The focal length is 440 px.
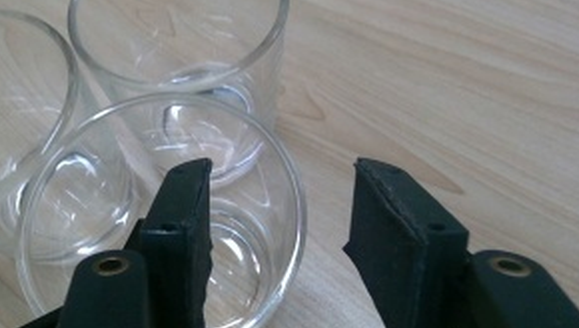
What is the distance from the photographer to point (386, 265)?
0.09m

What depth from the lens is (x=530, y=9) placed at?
0.26 meters

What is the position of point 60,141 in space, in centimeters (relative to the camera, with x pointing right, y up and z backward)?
(-6.5, 0.7, -11.7)

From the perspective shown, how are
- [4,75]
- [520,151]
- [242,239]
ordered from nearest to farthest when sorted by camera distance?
[4,75]
[242,239]
[520,151]

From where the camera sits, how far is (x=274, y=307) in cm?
17.0

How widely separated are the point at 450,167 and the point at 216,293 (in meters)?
0.12

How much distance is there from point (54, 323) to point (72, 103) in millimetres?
76

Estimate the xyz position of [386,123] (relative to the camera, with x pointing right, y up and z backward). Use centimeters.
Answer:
(4.7, 2.0, -22.0)

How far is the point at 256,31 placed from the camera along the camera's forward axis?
184 millimetres

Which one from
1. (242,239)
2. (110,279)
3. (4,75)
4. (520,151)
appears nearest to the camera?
(110,279)

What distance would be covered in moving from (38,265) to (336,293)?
0.428ft

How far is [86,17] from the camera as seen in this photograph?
0.14 m

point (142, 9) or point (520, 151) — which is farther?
point (520, 151)

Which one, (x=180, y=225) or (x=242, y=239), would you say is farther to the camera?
(x=242, y=239)

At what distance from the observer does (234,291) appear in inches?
6.79

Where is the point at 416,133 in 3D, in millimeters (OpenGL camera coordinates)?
(61, 15, -217)

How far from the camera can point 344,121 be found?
220 millimetres

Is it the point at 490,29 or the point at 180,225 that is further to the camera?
the point at 490,29

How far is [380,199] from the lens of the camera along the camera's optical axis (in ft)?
0.30

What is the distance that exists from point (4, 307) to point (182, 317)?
14.7 centimetres

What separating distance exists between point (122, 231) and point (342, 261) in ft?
0.32

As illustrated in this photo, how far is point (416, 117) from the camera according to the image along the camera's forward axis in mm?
222

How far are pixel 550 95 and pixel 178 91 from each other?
0.19 metres
